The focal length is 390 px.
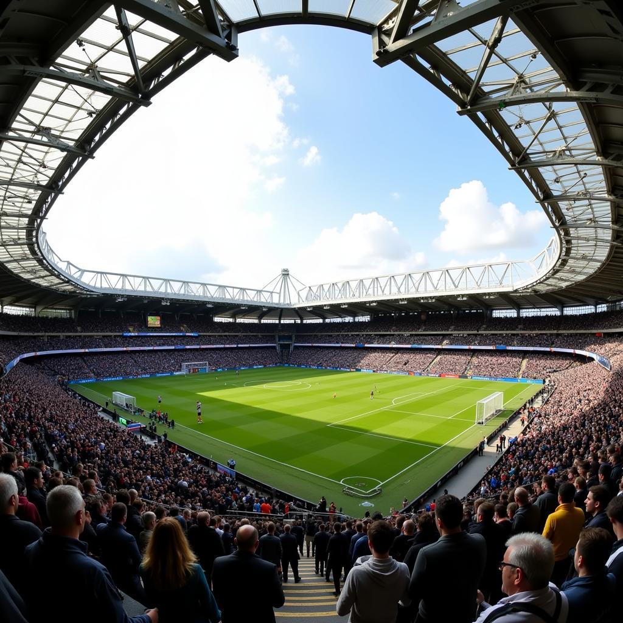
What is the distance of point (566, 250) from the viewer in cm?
2697

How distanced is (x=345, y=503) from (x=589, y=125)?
59.4 ft

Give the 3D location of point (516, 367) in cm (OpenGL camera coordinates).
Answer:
(2935, -804, -5603)

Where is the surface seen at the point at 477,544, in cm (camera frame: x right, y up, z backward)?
(151, -213, -358)

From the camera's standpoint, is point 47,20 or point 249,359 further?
point 249,359

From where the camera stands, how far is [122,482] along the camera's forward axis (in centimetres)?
1423

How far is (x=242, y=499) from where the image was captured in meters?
17.6

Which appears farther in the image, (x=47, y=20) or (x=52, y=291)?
(x=52, y=291)

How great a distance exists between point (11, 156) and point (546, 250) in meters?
40.7

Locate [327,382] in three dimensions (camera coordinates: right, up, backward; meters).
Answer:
(2.33, -10.22, -56.53)

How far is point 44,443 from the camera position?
58.0 feet

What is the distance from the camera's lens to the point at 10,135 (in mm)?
11836

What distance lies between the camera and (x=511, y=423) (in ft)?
107

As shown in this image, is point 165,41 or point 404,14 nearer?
point 404,14

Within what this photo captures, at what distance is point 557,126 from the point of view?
527 inches

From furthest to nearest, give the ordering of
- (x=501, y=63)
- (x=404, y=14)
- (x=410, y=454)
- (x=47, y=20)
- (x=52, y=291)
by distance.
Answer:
1. (x=52, y=291)
2. (x=410, y=454)
3. (x=501, y=63)
4. (x=47, y=20)
5. (x=404, y=14)

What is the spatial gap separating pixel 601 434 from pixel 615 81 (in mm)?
13650

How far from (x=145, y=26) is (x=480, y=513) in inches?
483

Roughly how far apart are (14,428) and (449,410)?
3357 cm

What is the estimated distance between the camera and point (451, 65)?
10.3 meters

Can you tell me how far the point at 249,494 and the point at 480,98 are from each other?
17572mm

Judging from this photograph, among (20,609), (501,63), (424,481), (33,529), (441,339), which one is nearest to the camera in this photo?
(20,609)

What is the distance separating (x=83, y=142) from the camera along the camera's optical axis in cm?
1431
